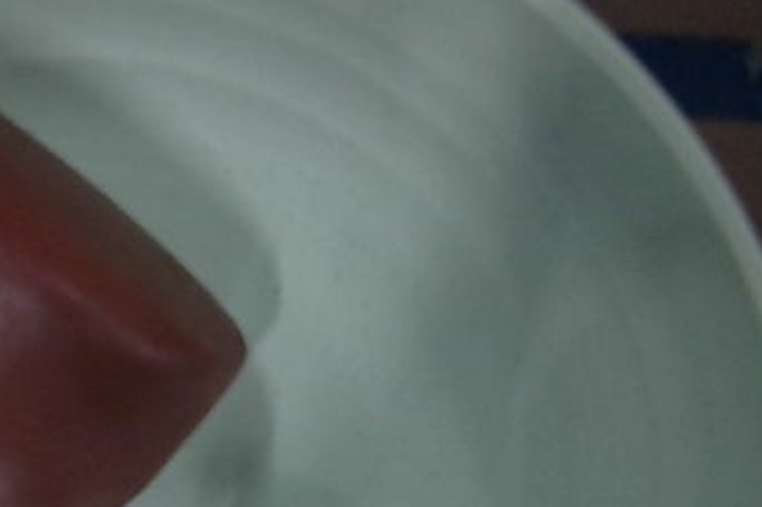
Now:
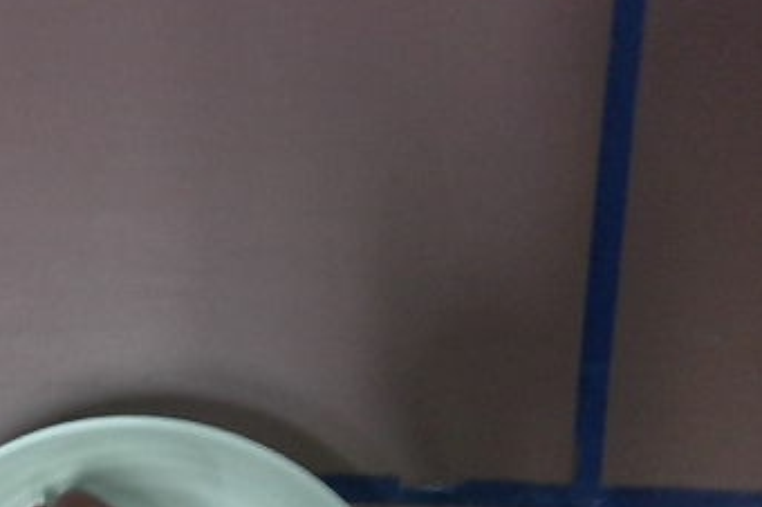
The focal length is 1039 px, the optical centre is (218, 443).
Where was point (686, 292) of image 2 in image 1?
out of view
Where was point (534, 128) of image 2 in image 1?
out of view
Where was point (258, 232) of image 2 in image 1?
out of view
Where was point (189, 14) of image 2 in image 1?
out of view
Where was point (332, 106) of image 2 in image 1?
out of view
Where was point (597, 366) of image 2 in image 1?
out of view
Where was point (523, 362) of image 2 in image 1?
out of view
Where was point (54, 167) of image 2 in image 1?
out of view
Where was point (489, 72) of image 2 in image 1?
out of view
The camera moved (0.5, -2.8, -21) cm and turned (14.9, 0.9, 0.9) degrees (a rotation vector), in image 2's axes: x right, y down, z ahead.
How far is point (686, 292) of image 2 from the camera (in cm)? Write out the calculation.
Same point in image 1: out of view, so can't triangulate
Estimated depth: about 33.6 cm
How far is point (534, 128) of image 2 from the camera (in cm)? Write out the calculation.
Same point in image 1: out of view, so can't triangulate
Estimated depth: about 33.2 cm
